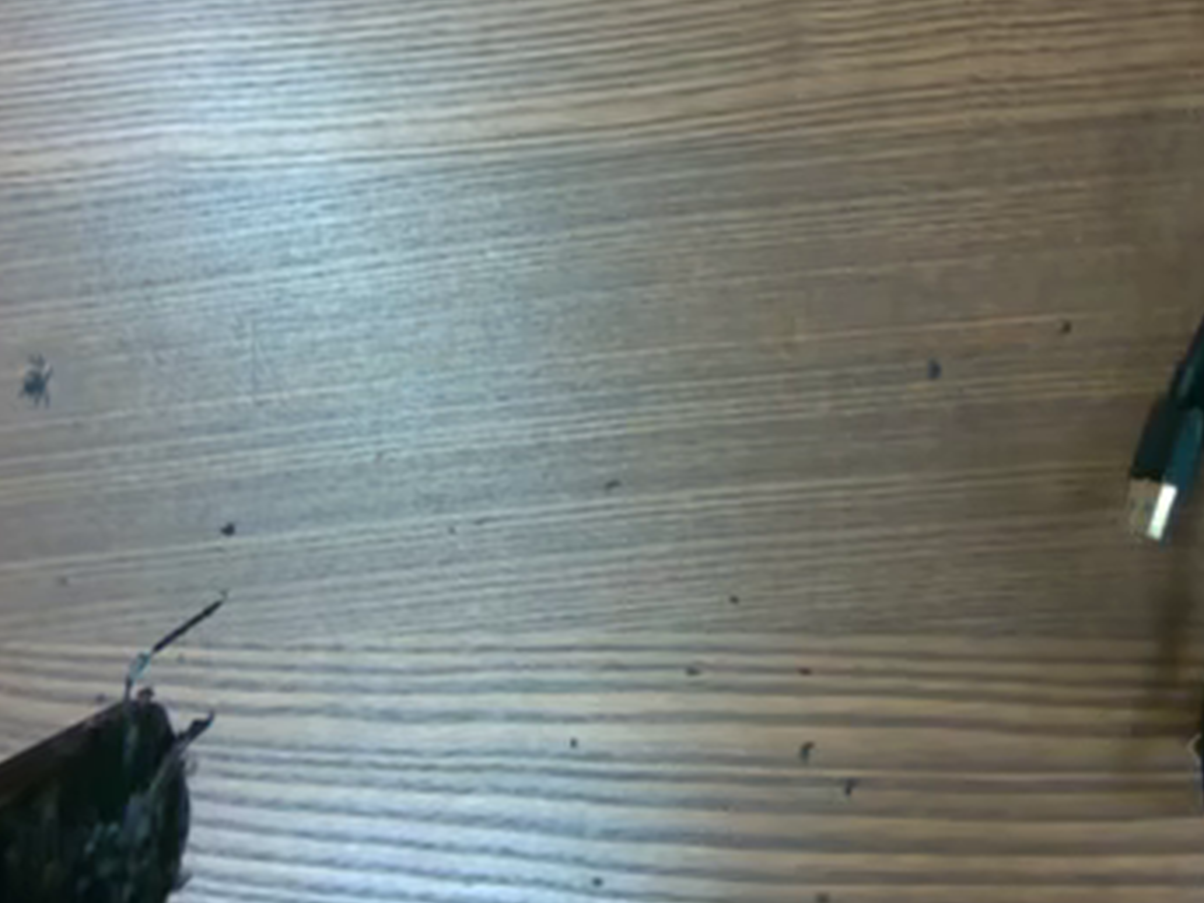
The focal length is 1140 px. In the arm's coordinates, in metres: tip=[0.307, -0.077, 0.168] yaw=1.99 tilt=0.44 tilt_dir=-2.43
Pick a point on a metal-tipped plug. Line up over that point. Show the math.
Metal-tipped plug: at (1156, 491)
Spot straight below the gripper: (838, 490)
Error right in the image ≈ 0.072 m
Error up in the image ≈ 0.003 m
Image right, in the arm's axes = (cos(yaw), sin(yaw)) = (cos(1.99), sin(1.99)) = (-0.407, 0.913)
Image up, in the arm's axes = (-sin(yaw), cos(yaw)) = (-0.913, -0.407)
Move = error right × image right + error up × image up = 0.072 × (-0.407, 0.913) + 0.003 × (-0.913, -0.407) = (-0.032, 0.065) m
New position = tip + move = (0.307, -0.077) + (-0.032, 0.065) = (0.275, -0.012) m
Length of the move = √((-0.032)² + 0.065²) = 0.072 m
Lined up before moving (within 0.02 m)? 0.072 ≥ 0.02, so no
